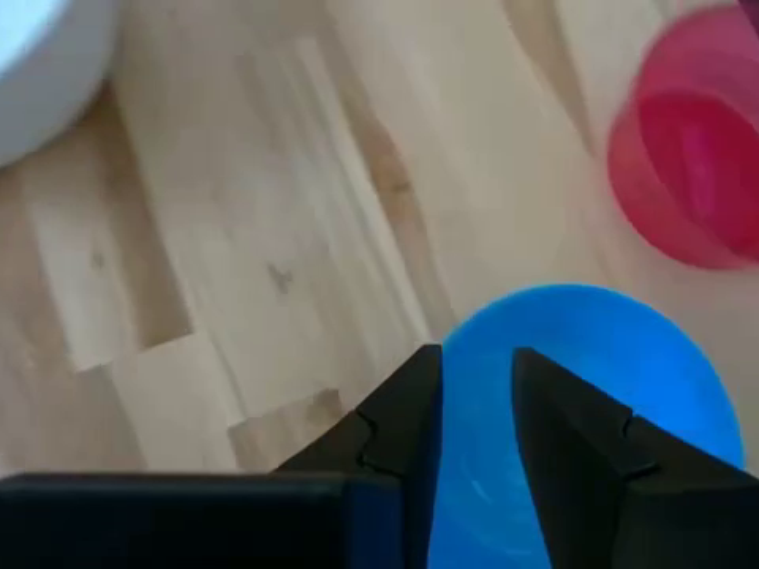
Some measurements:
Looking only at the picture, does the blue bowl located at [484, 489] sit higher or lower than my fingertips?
In the picture, the blue bowl located at [484, 489] appears lower than the fingertips.

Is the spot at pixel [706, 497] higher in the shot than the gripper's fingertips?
No.

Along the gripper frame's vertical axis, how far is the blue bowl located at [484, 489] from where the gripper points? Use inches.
Shift 3.4 in down to line up.

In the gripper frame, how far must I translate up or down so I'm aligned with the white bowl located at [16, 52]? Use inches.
2.8 in up relative to the gripper axis.

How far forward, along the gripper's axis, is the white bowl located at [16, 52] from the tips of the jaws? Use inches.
Estimated 2.9 in.

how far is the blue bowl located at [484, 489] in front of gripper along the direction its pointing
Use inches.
2.5 in forward.

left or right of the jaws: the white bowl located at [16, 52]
It's left for the white bowl located at [16, 52].

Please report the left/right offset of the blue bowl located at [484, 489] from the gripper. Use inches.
0.4 in right.

